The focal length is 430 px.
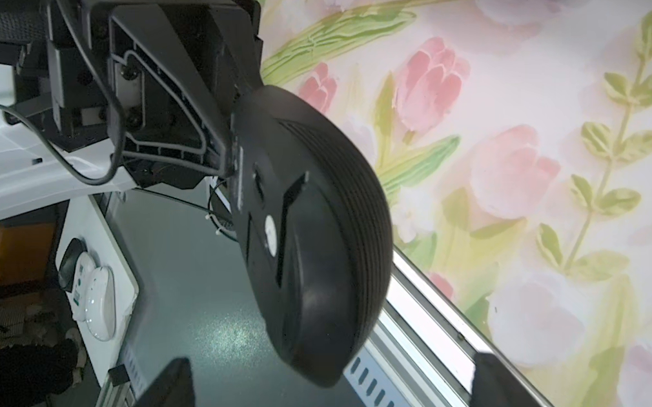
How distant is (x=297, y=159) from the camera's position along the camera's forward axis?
111mm

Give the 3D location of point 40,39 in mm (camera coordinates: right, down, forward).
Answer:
(-160, -86, 234)

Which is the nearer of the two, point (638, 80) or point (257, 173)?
point (257, 173)

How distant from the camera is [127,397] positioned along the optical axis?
0.787m

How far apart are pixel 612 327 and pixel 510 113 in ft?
0.463

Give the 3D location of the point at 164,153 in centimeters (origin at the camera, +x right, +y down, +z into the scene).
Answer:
(-7.2, -2.2, 19.3)

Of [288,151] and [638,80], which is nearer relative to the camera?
[288,151]

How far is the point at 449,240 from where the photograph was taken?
1.156 feet

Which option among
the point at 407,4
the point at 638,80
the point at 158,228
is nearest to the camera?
the point at 638,80

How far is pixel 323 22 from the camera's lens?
16.59 inches

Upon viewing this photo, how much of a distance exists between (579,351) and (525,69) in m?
0.178

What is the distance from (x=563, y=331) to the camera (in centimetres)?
30.3

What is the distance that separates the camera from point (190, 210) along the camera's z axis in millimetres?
621

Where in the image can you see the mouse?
[97,300]

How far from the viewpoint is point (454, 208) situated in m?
0.346

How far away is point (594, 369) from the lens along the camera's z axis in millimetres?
294

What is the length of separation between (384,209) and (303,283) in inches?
1.08

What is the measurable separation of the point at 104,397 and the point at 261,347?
0.429 metres
